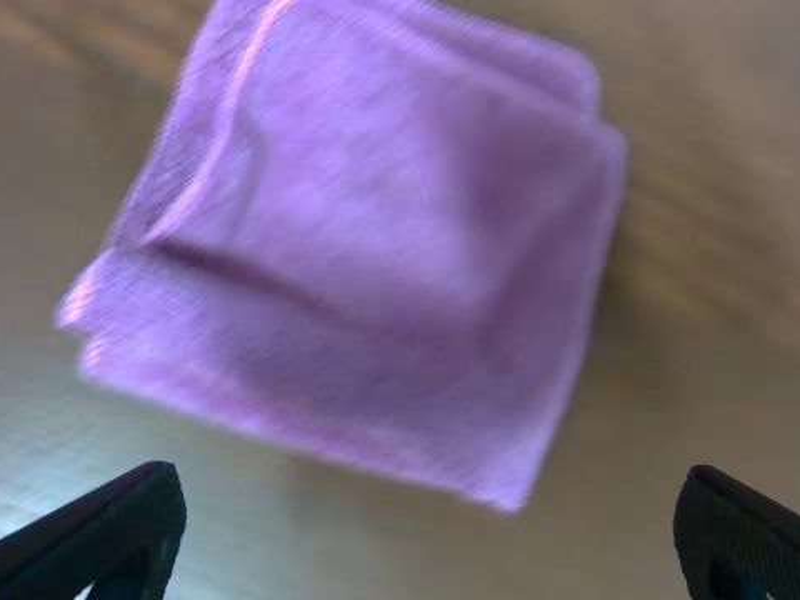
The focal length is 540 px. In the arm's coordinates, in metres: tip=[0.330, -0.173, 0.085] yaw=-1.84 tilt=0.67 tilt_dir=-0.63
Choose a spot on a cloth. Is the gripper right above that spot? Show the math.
Cloth: at (332, 294)
Where the gripper would land: (356, 450)
Offset right in the picture ≈ -0.009 m
Offset up in the picture ≈ 0.047 m
Picture right, in the arm's axes = (cos(yaw), sin(yaw)) = (cos(-1.84), sin(-1.84)) = (-0.266, -0.964)
Picture up, in the arm's axes = (-sin(yaw), cos(yaw)) = (0.964, -0.266)
Move = offset right × picture right + offset up × picture up = -0.009 × (-0.266, -0.964) + 0.047 × (0.964, -0.266) = (0.048, -0.004) m
New position = tip + move = (0.330, -0.173) + (0.048, -0.004) = (0.378, -0.177) m
Length of the move = √(0.048² + (-0.004)²) = 0.048 m
Lined up (within 0.02 m)? 0.048 ≥ 0.02, so no
